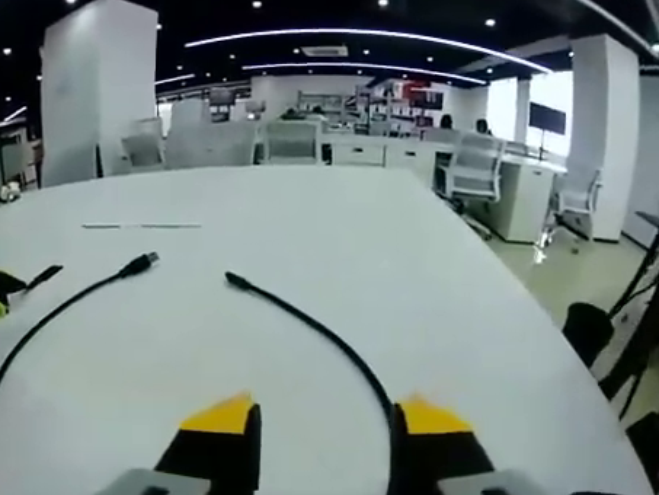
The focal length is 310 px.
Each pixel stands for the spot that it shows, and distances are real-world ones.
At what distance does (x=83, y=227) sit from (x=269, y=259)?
0.445 meters

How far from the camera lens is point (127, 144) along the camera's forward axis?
87.54 inches

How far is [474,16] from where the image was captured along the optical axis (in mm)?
3280

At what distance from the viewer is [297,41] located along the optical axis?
506.7 cm

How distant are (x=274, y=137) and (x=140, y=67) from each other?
2065 mm

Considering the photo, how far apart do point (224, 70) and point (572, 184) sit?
637.1 cm

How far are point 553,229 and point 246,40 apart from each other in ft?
19.350

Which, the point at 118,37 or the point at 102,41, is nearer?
the point at 102,41

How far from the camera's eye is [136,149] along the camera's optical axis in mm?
2251

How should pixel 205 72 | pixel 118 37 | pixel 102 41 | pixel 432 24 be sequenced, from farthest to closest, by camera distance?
pixel 205 72, pixel 432 24, pixel 118 37, pixel 102 41

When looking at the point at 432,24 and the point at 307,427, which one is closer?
the point at 307,427

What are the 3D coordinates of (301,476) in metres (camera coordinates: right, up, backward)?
(-0.014, -0.120, -0.127)

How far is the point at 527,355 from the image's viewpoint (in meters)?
0.207

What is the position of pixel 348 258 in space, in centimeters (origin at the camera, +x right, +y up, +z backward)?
(2.3, -1.3, -37.1)

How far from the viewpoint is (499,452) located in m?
0.132

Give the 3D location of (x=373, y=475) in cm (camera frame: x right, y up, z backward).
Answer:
(2.4, -12.1, -12.9)

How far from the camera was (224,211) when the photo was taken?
1.763 feet

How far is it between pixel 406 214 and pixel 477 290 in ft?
0.861

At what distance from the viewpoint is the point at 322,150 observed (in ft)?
7.510

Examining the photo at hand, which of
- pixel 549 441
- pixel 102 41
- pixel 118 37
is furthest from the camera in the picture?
pixel 118 37

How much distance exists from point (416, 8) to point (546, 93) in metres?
3.394

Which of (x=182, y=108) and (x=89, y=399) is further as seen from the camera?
(x=182, y=108)

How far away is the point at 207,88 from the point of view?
5.426 meters
